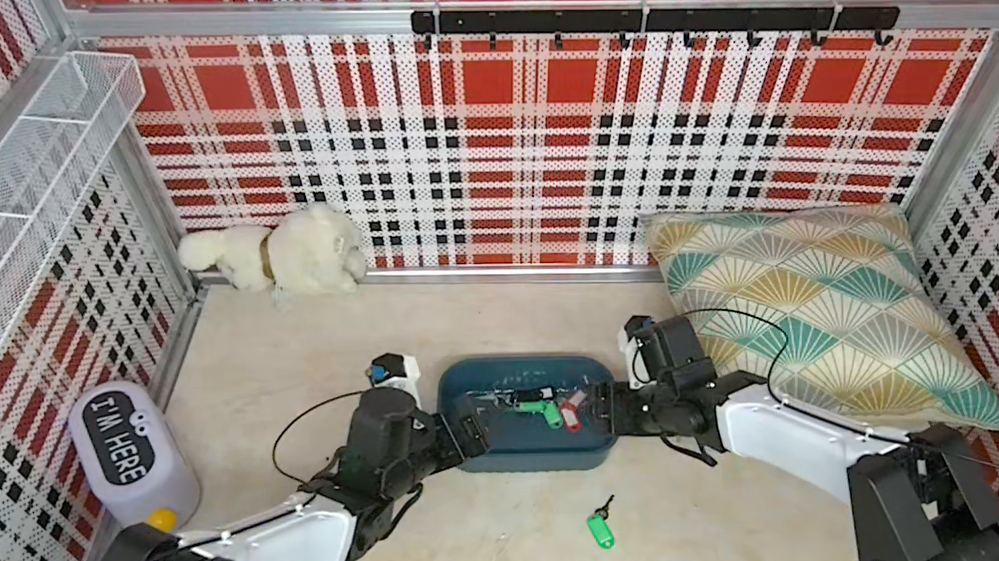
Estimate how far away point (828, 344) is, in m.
0.948
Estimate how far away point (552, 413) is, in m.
1.055
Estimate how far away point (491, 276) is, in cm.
131.2
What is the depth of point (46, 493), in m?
0.898
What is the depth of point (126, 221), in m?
1.101
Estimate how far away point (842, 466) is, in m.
0.556
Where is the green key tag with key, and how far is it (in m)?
(597, 521), 0.954 m
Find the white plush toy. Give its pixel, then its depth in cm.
(312, 250), 114.1 cm
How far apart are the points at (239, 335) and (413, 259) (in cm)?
31.8
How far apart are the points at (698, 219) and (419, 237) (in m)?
0.461
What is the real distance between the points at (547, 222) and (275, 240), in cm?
44.1
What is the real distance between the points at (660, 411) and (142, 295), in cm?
82.9
